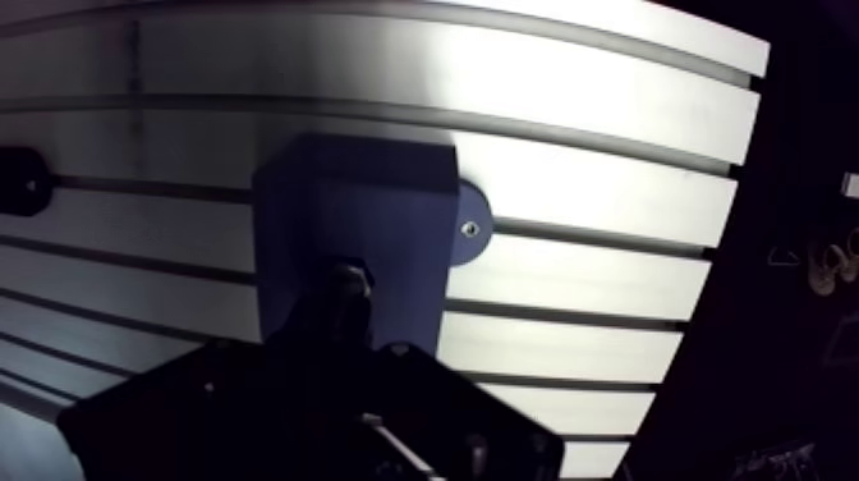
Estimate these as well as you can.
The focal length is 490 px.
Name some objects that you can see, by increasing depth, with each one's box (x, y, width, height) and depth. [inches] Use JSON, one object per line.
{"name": "black plastic part", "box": [0, 147, 55, 69], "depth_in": 9.1}
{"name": "brown shoe", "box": [808, 244, 39, 53], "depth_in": 46.4}

